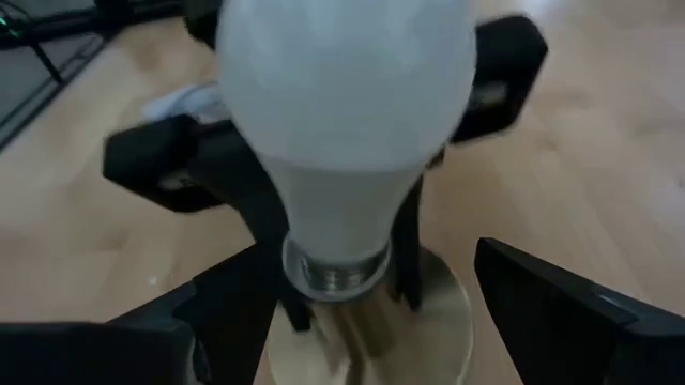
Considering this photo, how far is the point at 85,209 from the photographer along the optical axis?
0.274 meters

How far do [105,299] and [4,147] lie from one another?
27.5 centimetres

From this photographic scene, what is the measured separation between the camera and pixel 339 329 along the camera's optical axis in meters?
0.176

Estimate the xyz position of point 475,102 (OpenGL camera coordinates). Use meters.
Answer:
(0.060, 0.043, -0.161)

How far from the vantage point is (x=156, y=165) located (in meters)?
0.145

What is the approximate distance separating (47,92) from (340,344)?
496 mm

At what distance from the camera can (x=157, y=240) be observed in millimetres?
240

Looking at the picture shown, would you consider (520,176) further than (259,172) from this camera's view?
Yes

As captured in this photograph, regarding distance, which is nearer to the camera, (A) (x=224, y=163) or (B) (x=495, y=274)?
(B) (x=495, y=274)

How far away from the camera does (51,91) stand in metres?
0.432

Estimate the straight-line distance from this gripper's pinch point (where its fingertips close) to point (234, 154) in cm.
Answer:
7.3

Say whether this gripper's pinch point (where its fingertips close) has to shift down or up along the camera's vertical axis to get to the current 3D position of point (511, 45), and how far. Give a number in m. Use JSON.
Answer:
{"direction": "up", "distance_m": 0.074}

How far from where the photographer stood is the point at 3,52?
55.6 centimetres

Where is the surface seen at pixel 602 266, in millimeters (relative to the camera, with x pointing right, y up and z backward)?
(131, -37, -176)

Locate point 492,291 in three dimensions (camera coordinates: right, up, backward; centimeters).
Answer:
(4.1, -2.7, -9.6)

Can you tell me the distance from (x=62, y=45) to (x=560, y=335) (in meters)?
0.724

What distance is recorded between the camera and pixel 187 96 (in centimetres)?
29.8

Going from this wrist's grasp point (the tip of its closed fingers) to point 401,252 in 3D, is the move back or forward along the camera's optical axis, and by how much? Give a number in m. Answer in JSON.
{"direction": "forward", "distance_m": 0.021}

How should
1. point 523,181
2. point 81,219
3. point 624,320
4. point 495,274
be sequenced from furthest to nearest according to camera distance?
point 81,219 → point 523,181 → point 495,274 → point 624,320

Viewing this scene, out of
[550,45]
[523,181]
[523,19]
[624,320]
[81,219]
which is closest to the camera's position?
[624,320]

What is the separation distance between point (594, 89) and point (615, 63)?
43 millimetres

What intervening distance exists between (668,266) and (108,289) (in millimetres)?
315

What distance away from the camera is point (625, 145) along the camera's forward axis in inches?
8.91

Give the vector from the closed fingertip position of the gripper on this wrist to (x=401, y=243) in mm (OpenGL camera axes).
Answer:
(11, 0, -21)

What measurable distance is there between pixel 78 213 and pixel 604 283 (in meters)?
0.355

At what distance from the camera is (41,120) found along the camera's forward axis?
1.261ft

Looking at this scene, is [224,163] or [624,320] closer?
[624,320]
